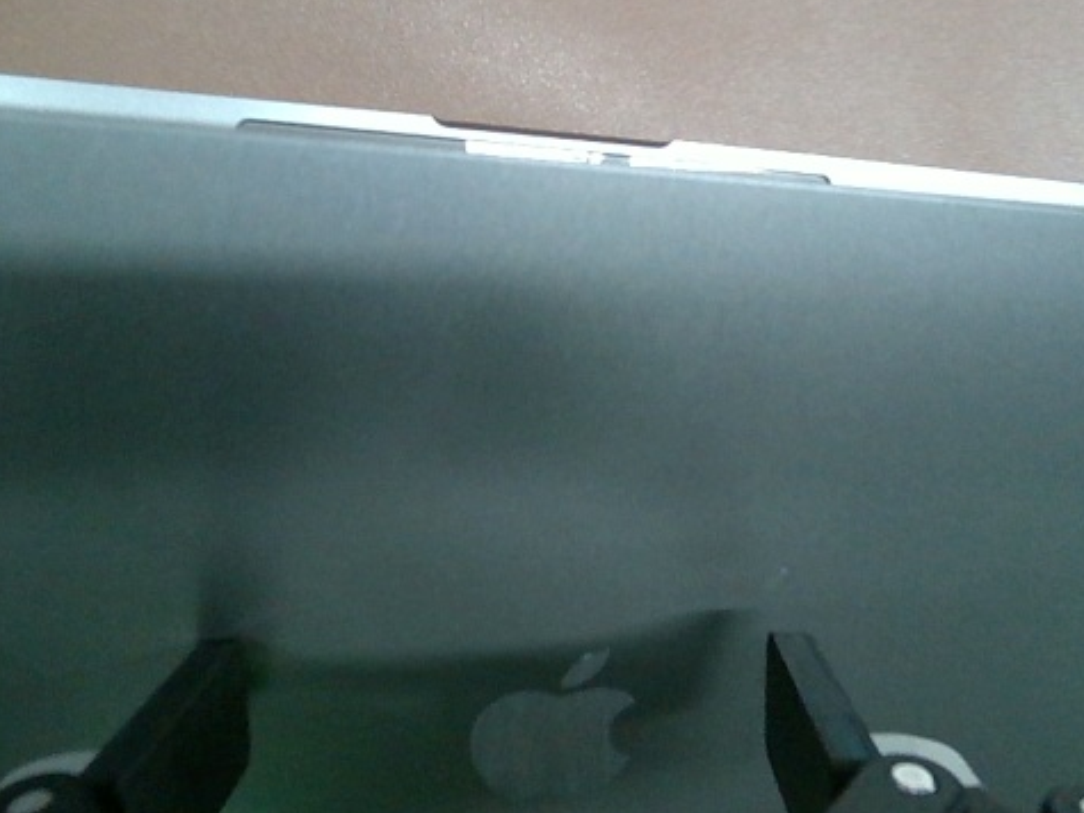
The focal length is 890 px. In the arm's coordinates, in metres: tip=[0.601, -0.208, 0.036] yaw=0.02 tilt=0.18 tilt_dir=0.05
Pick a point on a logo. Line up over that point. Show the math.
Logo: pixel (505, 745)
Spot straight below the gripper: (510, 657)
Offset right in the picture ≈ -0.002 m
Offset up in the picture ≈ -0.012 m
Picture right, in the arm's axes = (cos(yaw), sin(yaw)) = (cos(0.02), sin(0.02)) = (1.000, 0.020)
Picture up, in the arm's axes = (-sin(yaw), cos(yaw)) = (-0.020, 1.000)
Move = offset right · picture right + offset up · picture up = -0.002 · (1.000, 0.020) + (-0.012) · (-0.020, 1.000) = (-0.002, -0.012) m
New position = tip + move = (0.601, -0.208) + (-0.002, -0.012) = (0.599, -0.220) m
Distance to move = √((-0.002)² + (-0.012)²) = 0.012 m
Already lined up (within 0.02 m)? 0.012 < 0.02, so yes
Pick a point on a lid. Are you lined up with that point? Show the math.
Lid: pixel (562, 405)
Spot straight below the gripper: (510, 657)
Offset right in the picture ≈ 0.006 m
Offset up in the picture ≈ 0.053 m
Picture right, in the arm's axes = (cos(yaw), sin(yaw)) = (cos(0.02), sin(0.02)) = (1.000, 0.020)
Picture up, in the arm's axes = (-sin(yaw), cos(yaw)) = (-0.020, 1.000)
Move = offset right · picture right + offset up · picture up = 0.006 · (1.000, 0.020) + 0.053 · (-0.020, 1.000) = (0.005, 0.053) m
New position = tip + move = (0.601, -0.208) + (0.005, 0.053) = (0.606, -0.155) m
Distance to move = √(0.005² + 0.053²) = 0.053 m
Lined up (within 0.02 m)? 0.053 ≥ 0.02, so no
